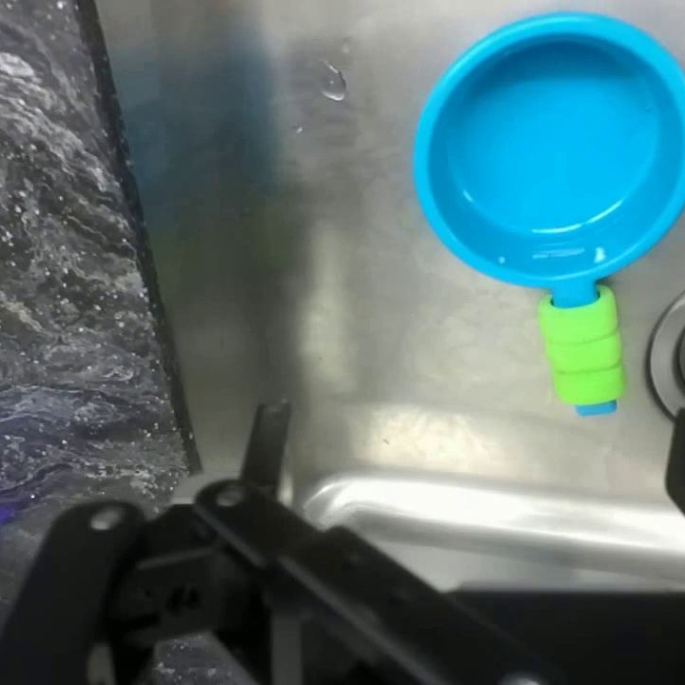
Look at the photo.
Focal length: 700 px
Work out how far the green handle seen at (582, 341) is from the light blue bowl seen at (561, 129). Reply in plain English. Roughly 101 millimetres.
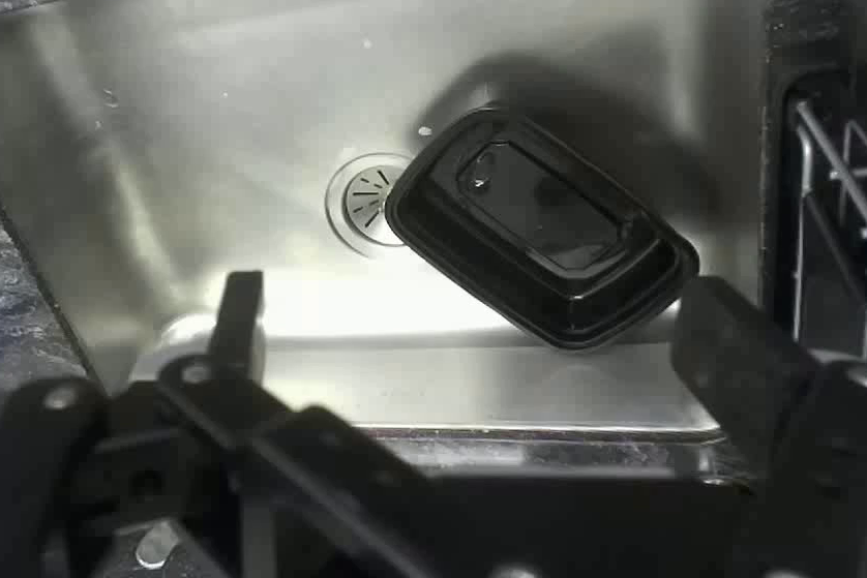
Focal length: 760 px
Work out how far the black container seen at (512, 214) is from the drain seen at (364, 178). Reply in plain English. Roughly 131 millimetres.
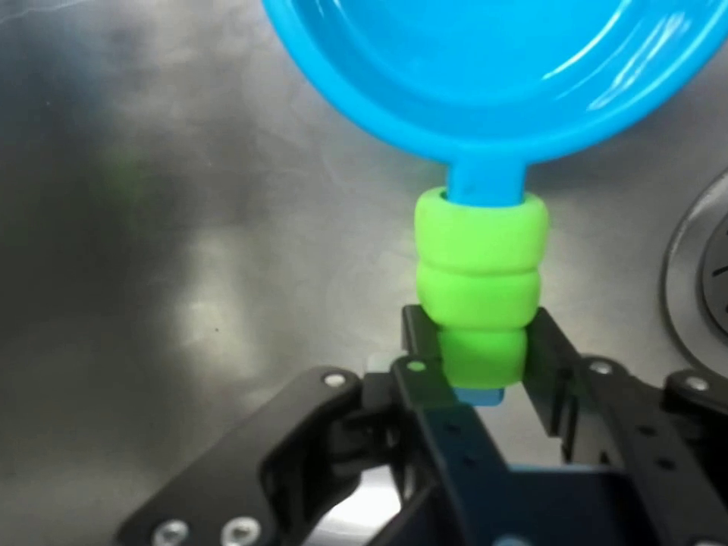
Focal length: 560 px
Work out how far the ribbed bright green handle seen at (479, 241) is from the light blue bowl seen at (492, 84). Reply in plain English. Roughly 42 millimetres.
